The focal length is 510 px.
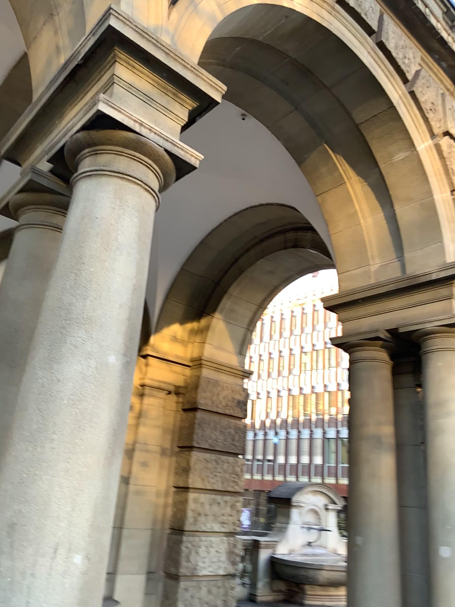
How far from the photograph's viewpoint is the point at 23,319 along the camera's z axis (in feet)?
7.74

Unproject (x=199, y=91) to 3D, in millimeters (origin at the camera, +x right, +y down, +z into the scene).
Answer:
(-127, -967, 2292)

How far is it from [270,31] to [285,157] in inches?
59.4

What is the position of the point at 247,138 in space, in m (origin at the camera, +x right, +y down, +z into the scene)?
(0.18, -1.53, 4.69)

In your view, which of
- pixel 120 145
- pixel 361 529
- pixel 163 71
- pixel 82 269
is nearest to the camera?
pixel 82 269

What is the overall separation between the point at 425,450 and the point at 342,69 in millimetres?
3186

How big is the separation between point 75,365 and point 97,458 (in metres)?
0.32

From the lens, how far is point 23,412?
1.88 m

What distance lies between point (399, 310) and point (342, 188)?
1.25 meters

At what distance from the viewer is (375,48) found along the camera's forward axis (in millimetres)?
3840

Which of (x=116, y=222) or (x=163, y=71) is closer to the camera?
(x=116, y=222)

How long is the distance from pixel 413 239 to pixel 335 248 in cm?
81

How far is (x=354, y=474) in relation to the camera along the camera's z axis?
13.3ft

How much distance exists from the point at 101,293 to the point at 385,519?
3080 millimetres

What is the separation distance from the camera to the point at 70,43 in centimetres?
284

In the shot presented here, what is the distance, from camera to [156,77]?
2212 millimetres

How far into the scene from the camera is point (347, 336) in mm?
4513

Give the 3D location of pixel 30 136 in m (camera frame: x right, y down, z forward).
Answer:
(-1.05, -0.89, 2.67)

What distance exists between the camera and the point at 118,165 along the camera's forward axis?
2076mm

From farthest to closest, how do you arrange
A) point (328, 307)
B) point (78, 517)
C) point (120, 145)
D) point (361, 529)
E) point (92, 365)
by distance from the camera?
point (328, 307)
point (361, 529)
point (120, 145)
point (92, 365)
point (78, 517)

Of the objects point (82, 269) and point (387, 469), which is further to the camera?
point (387, 469)

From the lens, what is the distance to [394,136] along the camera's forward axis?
410 cm

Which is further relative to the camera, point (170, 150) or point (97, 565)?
point (170, 150)
